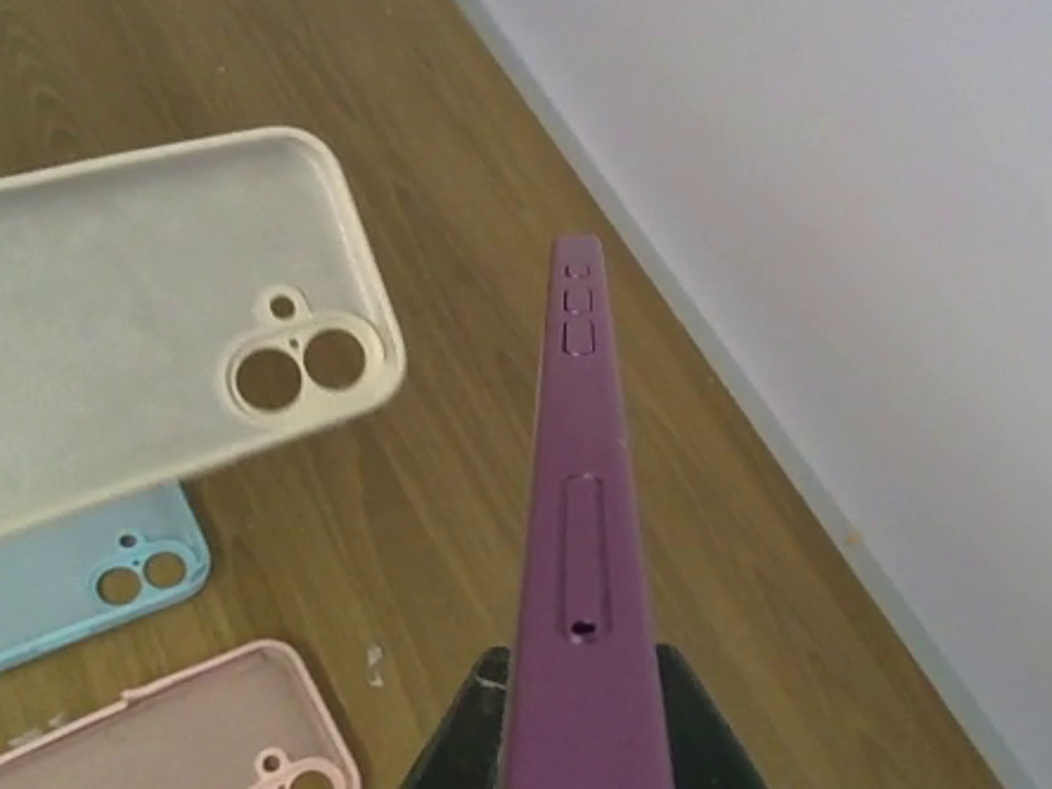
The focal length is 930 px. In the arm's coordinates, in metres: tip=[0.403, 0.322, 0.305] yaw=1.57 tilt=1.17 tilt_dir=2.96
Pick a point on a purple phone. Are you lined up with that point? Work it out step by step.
Purple phone: at (579, 567)
Where the gripper would land if it went straight down: (582, 699)
Error right in the image ≈ -0.008 m
Error up in the image ≈ 0.005 m
Image right, in the arm's axes = (cos(yaw), sin(yaw)) = (cos(1.57), sin(1.57)) = (0.001, 1.000)
Image up, in the arm's axes = (-sin(yaw), cos(yaw)) = (-1.000, 0.001)
Move = error right * image right + error up * image up = -0.008 * (0.001, 1.000) + 0.005 * (-1.000, 0.001) = (-0.005, -0.008) m
Goal = tip + move = (0.403, 0.322) + (-0.005, -0.008) = (0.398, 0.314) m
Distance to move = sqrt((-0.005)^2 + (-0.008)^2) = 0.009 m
Lined up (within 0.02 m)? 0.009 < 0.02, so yes
